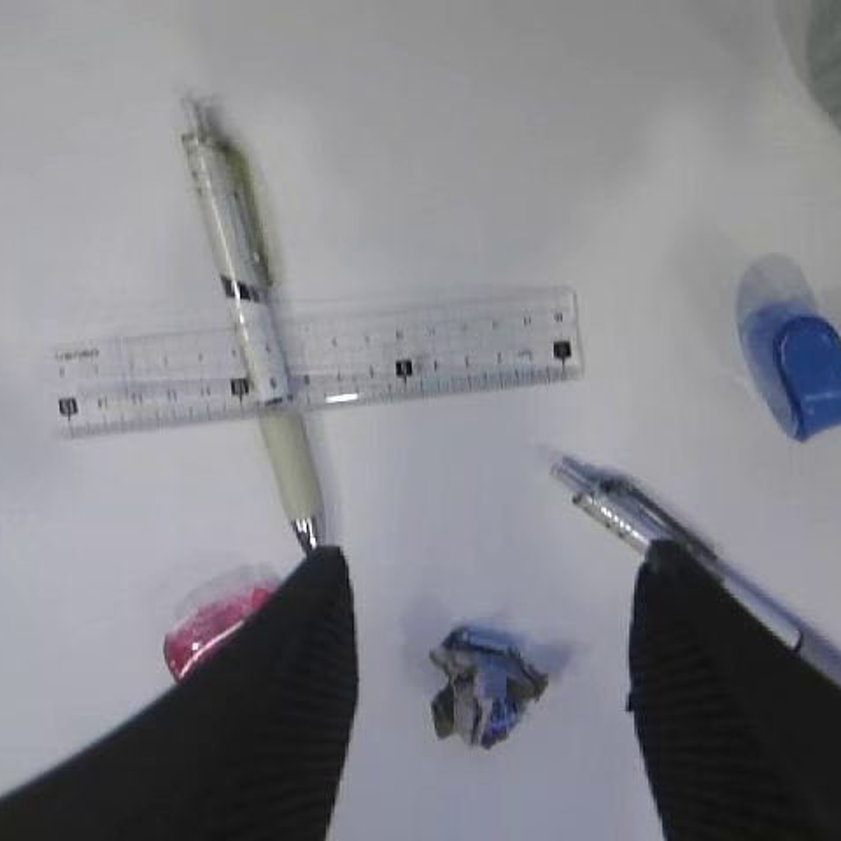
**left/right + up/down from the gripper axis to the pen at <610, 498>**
Right: 41 millimeters; down: 70 millimeters.

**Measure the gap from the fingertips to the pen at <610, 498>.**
Roughly 154 millimeters.

